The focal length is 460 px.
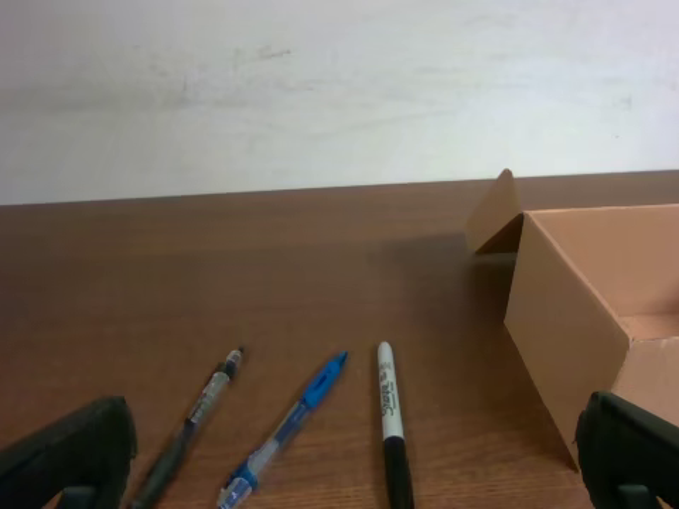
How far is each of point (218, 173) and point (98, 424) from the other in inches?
21.82

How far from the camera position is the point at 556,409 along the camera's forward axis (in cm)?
27.9

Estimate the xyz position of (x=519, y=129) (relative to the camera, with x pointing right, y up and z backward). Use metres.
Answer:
(0.239, 0.166, -0.595)

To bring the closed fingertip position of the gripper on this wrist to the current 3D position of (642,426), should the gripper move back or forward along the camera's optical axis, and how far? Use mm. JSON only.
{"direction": "back", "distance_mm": 23}

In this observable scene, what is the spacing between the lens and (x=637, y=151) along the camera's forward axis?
2.027 ft

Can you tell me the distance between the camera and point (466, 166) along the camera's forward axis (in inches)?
24.37

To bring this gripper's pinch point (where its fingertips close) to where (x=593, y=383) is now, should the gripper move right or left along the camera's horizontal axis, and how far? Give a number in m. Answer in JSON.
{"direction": "right", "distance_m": 0.129}

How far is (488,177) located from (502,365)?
1.213 ft

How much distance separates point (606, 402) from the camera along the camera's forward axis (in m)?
0.083

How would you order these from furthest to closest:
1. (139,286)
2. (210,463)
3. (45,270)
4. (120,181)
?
(120,181) > (45,270) > (139,286) > (210,463)

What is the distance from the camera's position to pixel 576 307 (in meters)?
0.249

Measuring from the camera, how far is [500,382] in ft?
1.017

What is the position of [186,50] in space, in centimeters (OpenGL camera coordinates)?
(-17.5, 23.4, -53.3)

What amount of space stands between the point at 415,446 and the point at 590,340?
4.63 inches

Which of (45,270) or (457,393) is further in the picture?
(45,270)

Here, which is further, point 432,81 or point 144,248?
point 432,81

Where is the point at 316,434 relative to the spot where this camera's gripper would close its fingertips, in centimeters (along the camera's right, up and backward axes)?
(-1.8, -7.7, -18.8)

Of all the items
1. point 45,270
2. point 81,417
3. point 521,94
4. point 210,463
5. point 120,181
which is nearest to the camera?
point 81,417

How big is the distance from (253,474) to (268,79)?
44.6 cm

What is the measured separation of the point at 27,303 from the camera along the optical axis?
420 millimetres

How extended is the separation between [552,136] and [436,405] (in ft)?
1.499

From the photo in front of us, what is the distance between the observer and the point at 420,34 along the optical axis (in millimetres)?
533

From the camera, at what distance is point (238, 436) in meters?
0.286

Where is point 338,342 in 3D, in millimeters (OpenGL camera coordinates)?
(0, -68, -353)

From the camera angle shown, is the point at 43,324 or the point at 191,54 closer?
the point at 43,324

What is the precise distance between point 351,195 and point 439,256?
0.179m

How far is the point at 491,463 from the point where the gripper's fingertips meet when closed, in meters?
0.203
